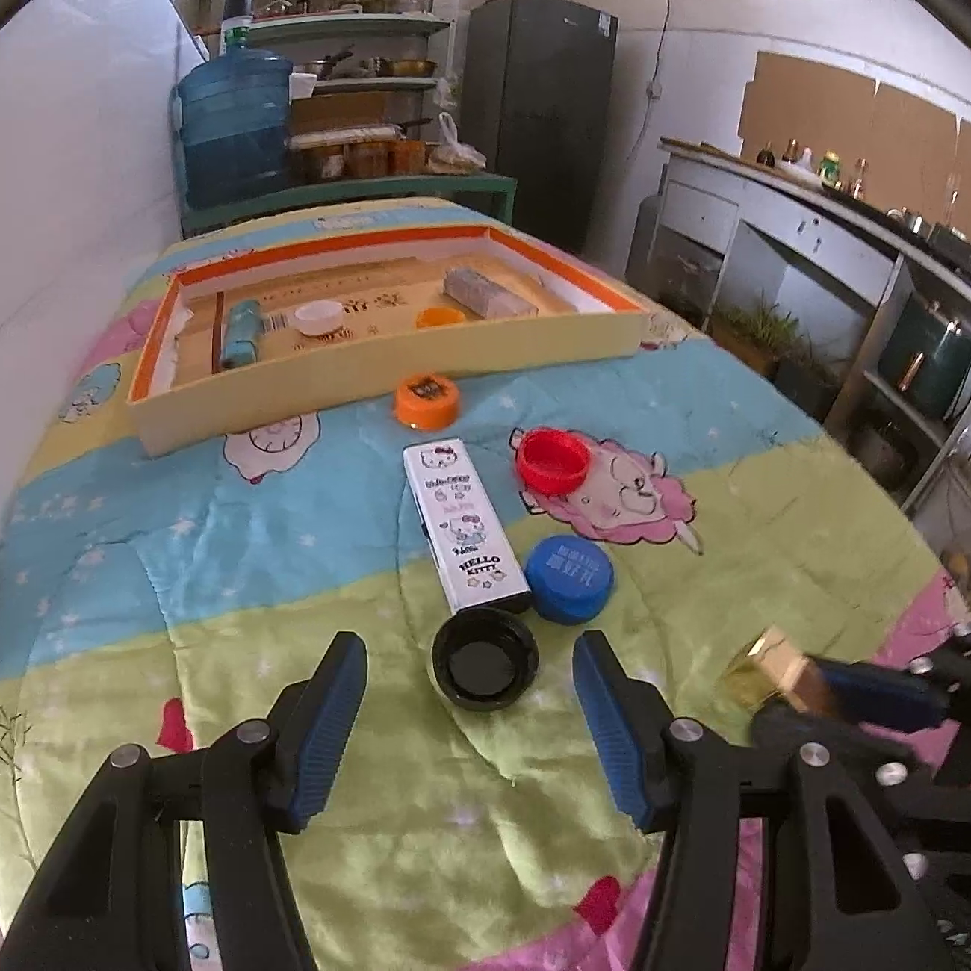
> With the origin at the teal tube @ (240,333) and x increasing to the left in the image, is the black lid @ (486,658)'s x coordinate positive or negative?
negative
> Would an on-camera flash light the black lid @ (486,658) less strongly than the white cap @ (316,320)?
no
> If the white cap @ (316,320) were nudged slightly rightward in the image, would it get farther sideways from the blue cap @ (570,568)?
no
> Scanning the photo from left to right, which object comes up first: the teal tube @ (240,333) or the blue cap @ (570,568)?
the teal tube
